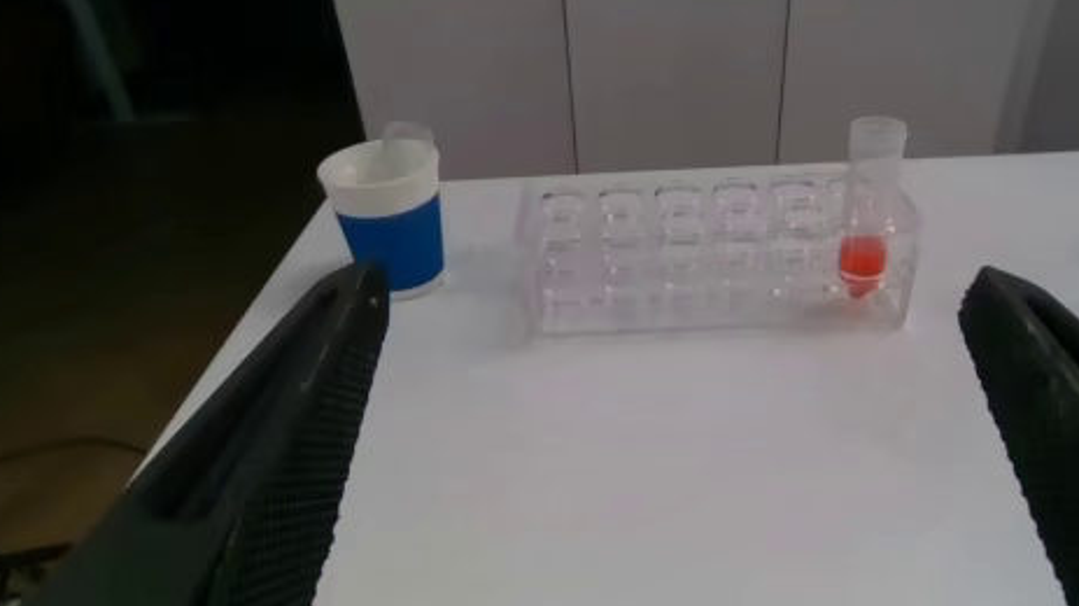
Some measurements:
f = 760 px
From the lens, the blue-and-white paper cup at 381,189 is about 0.466 meters away.
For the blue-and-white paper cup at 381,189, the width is 0.061 meters.
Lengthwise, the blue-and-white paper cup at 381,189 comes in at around 0.108 meters.
